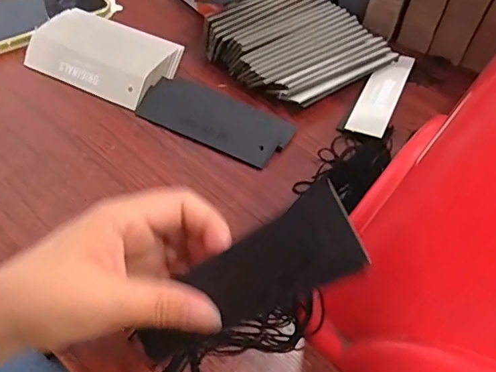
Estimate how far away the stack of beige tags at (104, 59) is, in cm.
45.4
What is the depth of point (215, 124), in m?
0.410
